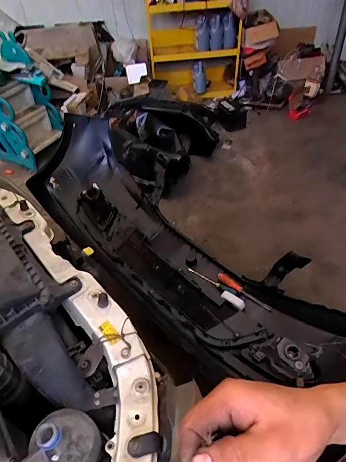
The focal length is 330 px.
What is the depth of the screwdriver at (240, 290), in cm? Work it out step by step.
Opposite edges: (218, 275), (270, 307)
Actual span across the line of sight: about 25.2 cm
Span in the image = sqrt((270 - 218)^2 + (307 - 275)^2) = 61 px
Depth = focal length * actual span / span in the image = 330 * 25.2 / 61 = 136.3 cm
